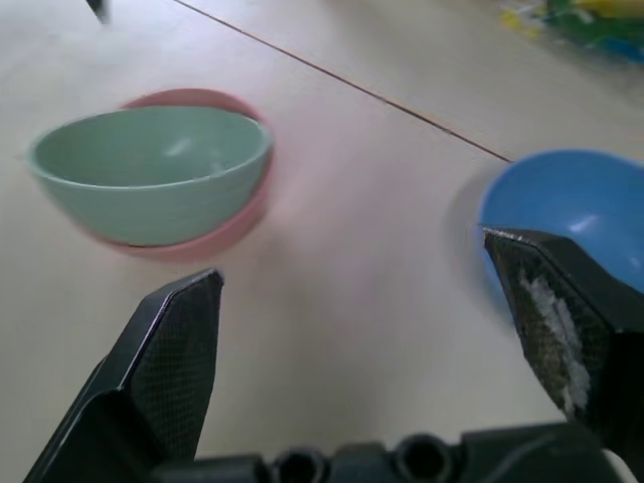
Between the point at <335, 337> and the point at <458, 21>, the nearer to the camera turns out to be the point at <335, 337>.
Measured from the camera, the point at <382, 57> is 37.8cm away.
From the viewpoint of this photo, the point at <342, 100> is 34.6cm away.
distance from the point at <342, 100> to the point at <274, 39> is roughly 10.2cm
